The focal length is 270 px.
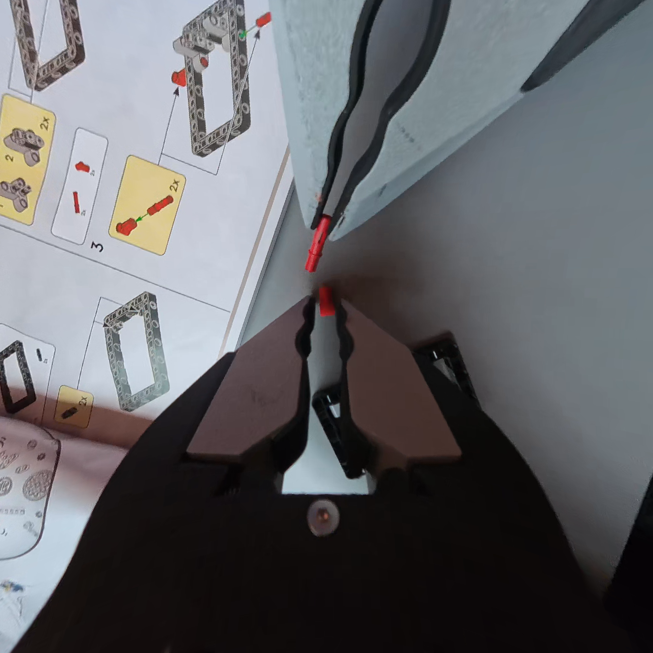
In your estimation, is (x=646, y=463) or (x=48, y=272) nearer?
(x=48, y=272)

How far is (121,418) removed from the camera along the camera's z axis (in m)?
0.16

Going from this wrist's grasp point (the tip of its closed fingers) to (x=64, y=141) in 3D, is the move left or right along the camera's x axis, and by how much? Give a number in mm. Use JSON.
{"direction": "left", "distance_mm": 131}

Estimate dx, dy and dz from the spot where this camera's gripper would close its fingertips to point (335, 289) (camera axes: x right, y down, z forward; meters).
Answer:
(0.005, -0.006, 0.001)

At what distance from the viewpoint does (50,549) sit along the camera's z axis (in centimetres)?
13.4

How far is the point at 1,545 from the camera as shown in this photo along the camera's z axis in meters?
0.13

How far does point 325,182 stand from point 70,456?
6.95 inches

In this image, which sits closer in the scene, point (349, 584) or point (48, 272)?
point (349, 584)

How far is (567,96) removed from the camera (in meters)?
0.14

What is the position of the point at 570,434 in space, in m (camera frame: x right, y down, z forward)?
(0.148, 0.066, 0.167)

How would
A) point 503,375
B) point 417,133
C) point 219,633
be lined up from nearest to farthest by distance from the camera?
point 219,633 → point 417,133 → point 503,375

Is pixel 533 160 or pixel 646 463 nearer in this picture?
pixel 533 160

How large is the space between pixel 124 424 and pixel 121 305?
0.07m

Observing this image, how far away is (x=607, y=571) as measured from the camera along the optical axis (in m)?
0.18

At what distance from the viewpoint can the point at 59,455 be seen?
0.447 ft

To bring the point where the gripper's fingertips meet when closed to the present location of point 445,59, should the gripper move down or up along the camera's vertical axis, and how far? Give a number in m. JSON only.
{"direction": "up", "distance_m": 0.042}

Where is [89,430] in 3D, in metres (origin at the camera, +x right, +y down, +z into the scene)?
(-0.140, 0.062, 0.162)

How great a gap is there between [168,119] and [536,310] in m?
0.22

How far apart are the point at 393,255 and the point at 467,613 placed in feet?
0.45

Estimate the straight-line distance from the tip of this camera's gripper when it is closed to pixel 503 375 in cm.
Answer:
11.4

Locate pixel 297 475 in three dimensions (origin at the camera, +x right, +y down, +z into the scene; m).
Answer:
(-0.018, 0.094, 0.172)

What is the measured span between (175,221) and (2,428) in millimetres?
137

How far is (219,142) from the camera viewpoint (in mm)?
137

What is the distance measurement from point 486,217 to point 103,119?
200 millimetres

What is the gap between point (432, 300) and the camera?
6.06 inches

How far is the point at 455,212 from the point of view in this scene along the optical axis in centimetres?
14.6

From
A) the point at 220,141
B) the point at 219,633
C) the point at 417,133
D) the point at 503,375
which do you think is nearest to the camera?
the point at 219,633
